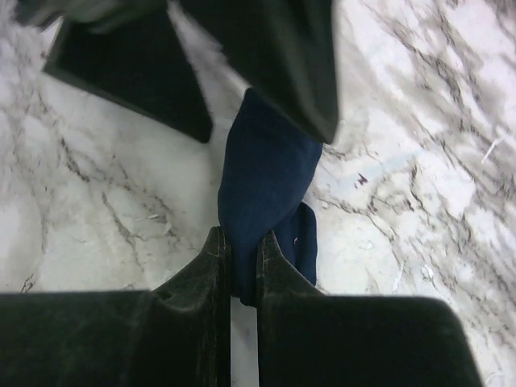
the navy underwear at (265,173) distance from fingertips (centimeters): 3.3
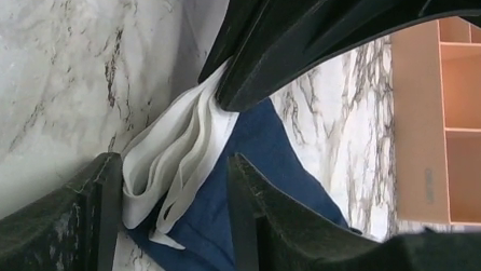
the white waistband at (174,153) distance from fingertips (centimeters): 0.5
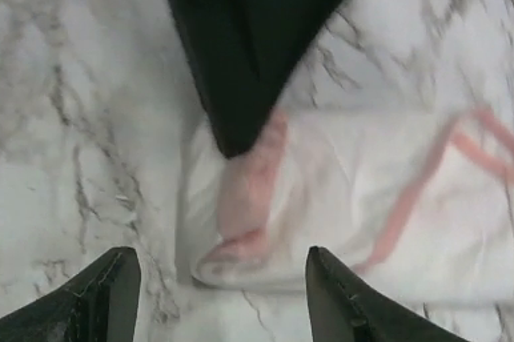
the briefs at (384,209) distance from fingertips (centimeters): 12.3
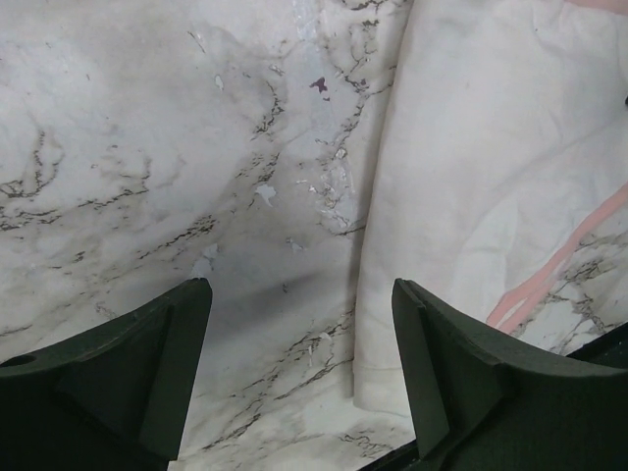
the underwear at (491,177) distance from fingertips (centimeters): 11.7
